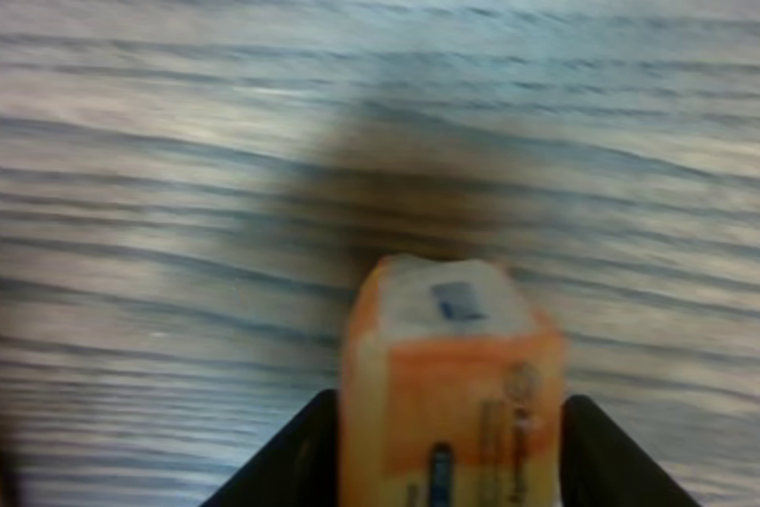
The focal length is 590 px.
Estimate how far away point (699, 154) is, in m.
0.114
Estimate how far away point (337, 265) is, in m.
0.112
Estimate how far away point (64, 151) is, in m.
0.108
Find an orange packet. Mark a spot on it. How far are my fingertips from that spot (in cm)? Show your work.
Where the fingertips would meet: at (459, 423), depth ≈ 9.5 cm
Orange packet: at (455, 352), depth ≈ 7.2 cm
Forward = object depth - fingertip depth = 7.2 - 9.5 = -2.3 cm
Right of the fingertips ≈ 0.0 cm
Down from the fingertips ≈ -1.7 cm
Total distance = √(forward² + right² + down²) = √((-2.3)² + 0.0² + (-1.7)²) = 2.9 cm
